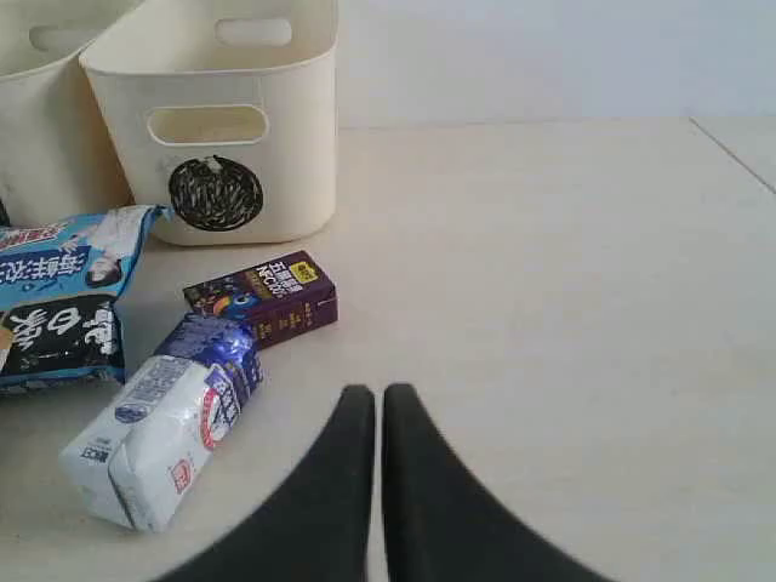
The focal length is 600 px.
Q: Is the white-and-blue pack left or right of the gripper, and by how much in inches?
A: 7.7 inches to the left
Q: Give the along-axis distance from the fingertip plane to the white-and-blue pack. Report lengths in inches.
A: 9.8 inches
